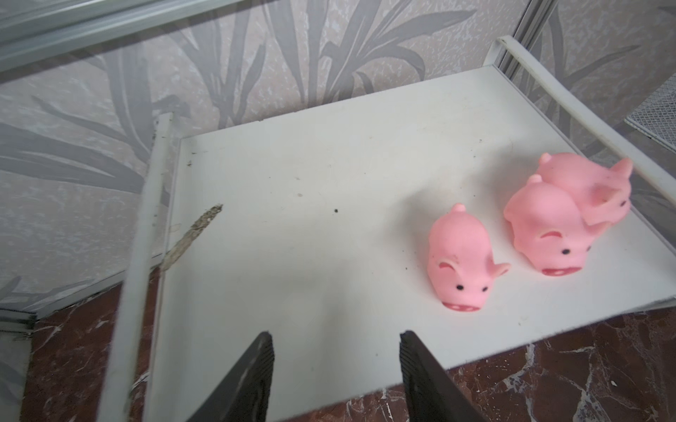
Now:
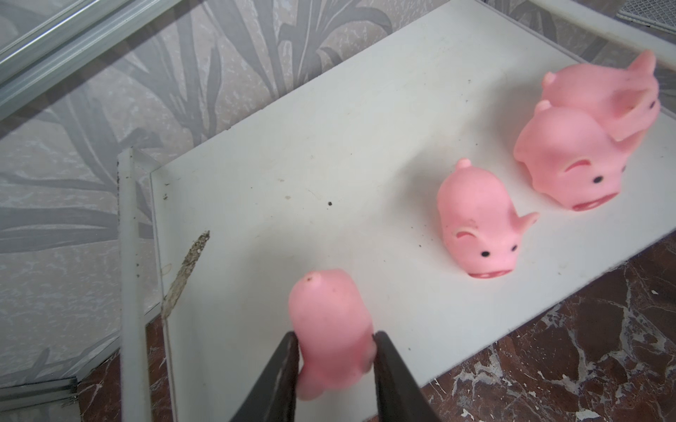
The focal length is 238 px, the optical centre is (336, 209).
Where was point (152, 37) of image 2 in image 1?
[210, 21]
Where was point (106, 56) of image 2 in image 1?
[166, 25]
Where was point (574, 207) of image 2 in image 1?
[543, 270]
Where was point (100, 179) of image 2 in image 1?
[124, 131]
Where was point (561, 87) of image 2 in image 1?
[553, 167]
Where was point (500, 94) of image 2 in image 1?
[504, 159]
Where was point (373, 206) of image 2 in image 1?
[373, 223]
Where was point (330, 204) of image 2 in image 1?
[336, 211]
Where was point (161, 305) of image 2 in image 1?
[163, 258]
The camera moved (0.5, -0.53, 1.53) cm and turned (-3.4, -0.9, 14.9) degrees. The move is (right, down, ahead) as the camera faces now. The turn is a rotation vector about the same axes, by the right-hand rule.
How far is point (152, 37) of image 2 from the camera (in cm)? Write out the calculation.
Match in image 1: (210, 21)
Lens distortion: small, but non-square pixels can throw off triangulation
Estimated depth ≈ 27.0 cm
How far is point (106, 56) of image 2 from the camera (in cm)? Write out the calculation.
Match in image 1: (166, 25)
Lens distortion: small, but non-square pixels can throw off triangulation
Estimated depth ≈ 25.7 cm
